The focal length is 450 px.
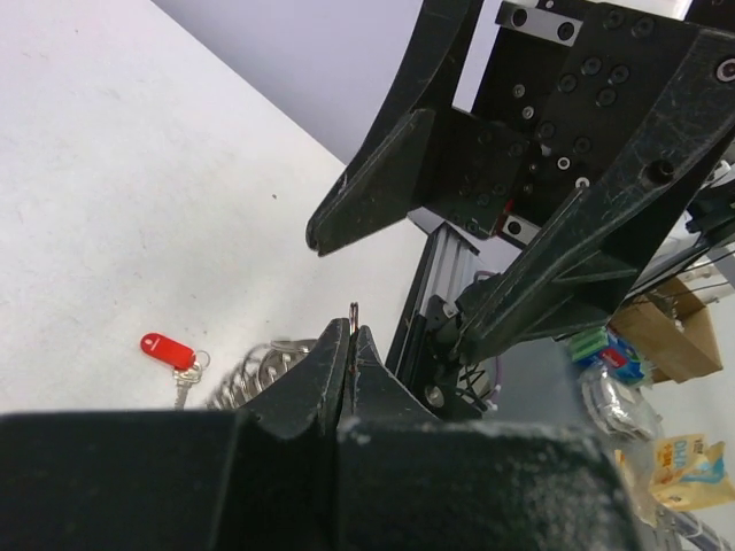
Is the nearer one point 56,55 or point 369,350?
point 369,350

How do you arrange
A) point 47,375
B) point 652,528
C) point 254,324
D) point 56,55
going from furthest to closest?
point 652,528, point 56,55, point 254,324, point 47,375

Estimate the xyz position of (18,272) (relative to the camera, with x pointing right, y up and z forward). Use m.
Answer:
(-0.280, 0.007, 0.361)

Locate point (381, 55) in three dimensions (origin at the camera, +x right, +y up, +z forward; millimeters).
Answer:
(26, 351, 702)

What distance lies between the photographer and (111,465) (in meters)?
0.031

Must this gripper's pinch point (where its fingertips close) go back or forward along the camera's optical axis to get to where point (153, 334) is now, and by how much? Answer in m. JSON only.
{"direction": "forward", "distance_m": 0.248}

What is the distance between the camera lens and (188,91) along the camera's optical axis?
0.620m

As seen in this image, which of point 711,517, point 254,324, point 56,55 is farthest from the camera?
point 711,517

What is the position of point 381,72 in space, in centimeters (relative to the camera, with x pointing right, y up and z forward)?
(2.6, 33.1, 71.6)

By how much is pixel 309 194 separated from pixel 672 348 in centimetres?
77.5

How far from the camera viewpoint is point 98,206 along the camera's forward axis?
0.438 metres

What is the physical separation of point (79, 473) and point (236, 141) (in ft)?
2.116

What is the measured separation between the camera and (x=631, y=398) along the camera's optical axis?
0.783 meters

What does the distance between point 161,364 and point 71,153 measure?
0.243 metres

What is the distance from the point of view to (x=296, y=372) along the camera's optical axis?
9.9 centimetres

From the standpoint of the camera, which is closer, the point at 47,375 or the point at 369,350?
the point at 369,350

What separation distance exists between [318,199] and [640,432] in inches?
26.00

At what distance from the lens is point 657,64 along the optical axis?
13.9cm

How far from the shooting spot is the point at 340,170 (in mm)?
745

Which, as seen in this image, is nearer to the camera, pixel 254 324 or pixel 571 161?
pixel 571 161

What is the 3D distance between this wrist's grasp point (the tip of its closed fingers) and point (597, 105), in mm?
112

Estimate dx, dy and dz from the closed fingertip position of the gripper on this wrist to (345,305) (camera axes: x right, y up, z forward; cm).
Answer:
(-2.0, -1.5, 42.2)

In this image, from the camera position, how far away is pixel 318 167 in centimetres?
71.3

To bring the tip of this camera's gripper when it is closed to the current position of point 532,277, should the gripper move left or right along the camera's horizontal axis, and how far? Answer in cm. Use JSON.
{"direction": "right", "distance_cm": 5.5}

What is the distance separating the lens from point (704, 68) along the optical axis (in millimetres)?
116

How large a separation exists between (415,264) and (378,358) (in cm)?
62.2

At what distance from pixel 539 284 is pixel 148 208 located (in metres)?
0.445
